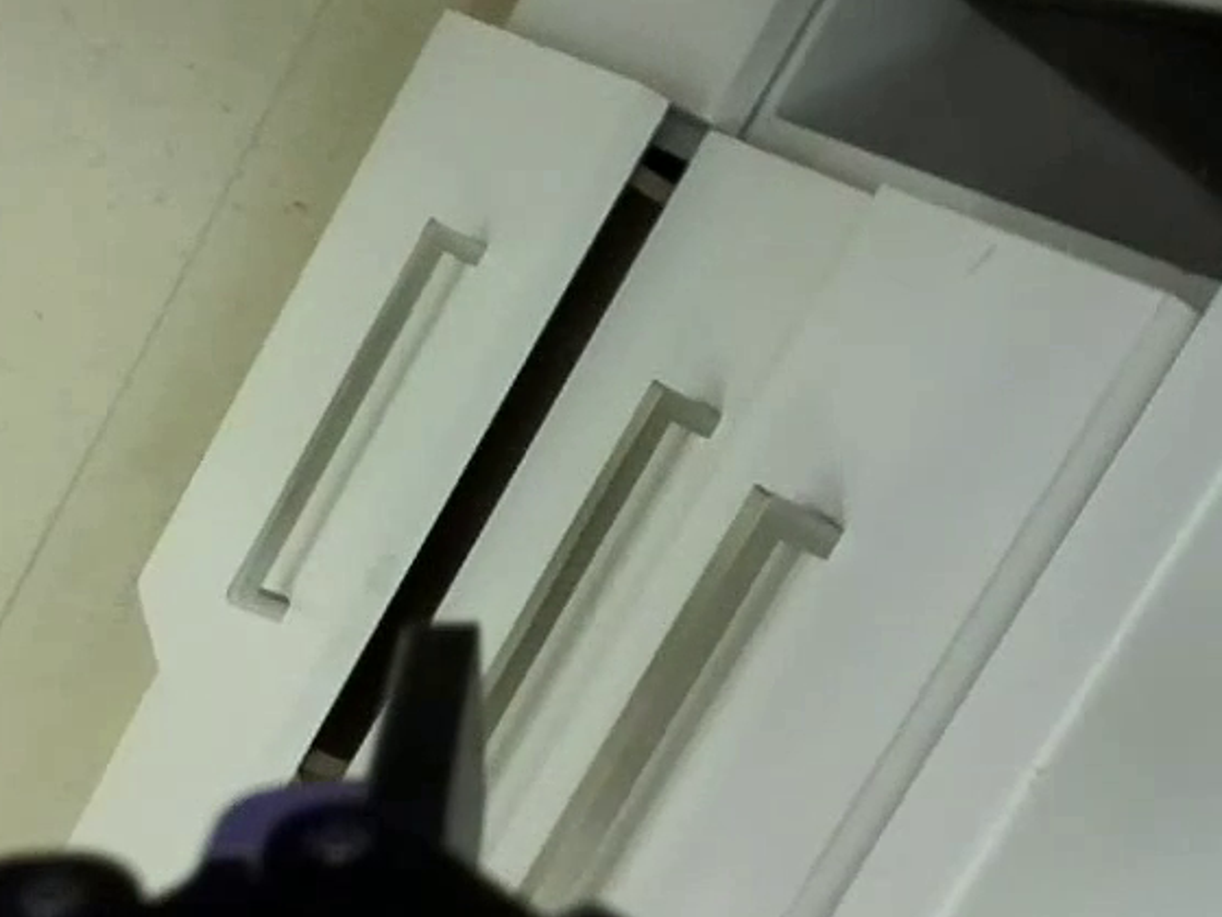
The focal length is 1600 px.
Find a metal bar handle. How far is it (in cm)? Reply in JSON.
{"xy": [446, 247], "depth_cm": 94.9}
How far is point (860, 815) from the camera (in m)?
0.483
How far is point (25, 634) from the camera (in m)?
1.368
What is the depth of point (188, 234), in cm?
129.0
